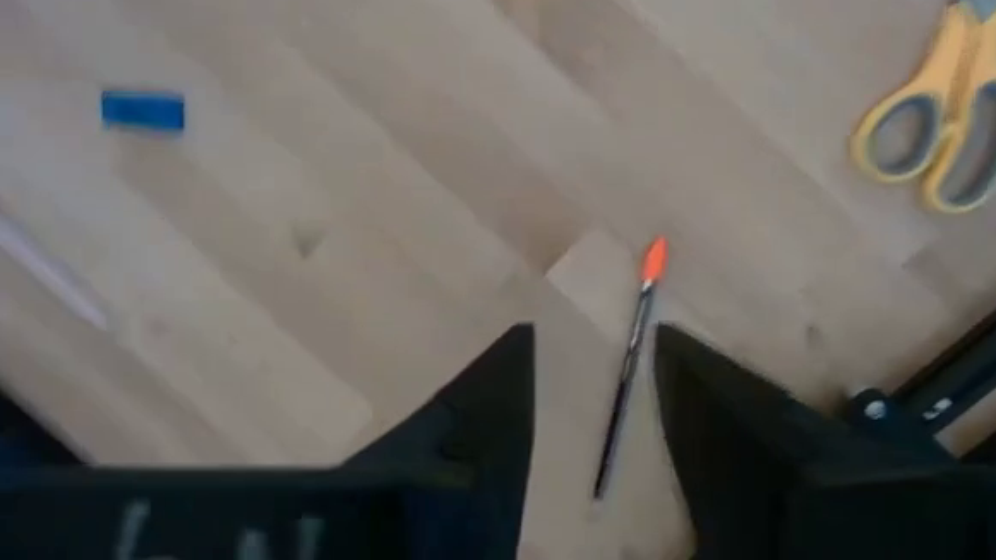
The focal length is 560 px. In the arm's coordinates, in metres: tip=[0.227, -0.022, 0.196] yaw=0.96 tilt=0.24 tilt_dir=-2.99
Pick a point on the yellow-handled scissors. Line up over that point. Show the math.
Yellow-handled scissors: pixel (942, 107)
Where the gripper would land: (630, 218)
Gap right in the image ≈ 0.154 m
Gap up in the image ≈ 0.060 m
Image right, in the arm's axes = (cos(yaw), sin(yaw)) = (cos(0.96), sin(0.96)) = (0.574, 0.819)
Image up, in the arm's axes = (-sin(yaw), cos(yaw)) = (-0.819, 0.574)
Move = gap right × image right + gap up × image up = 0.154 × (0.574, 0.819) + 0.060 × (-0.819, 0.574) = (0.039, 0.161) m
Target = tip + move = (0.227, -0.022) + (0.039, 0.161) = (0.266, 0.139) m
Distance to move = √(0.039² + 0.161²) = 0.166 m
Lined up before moving (within 0.02 m)? 0.166 ≥ 0.02, so no
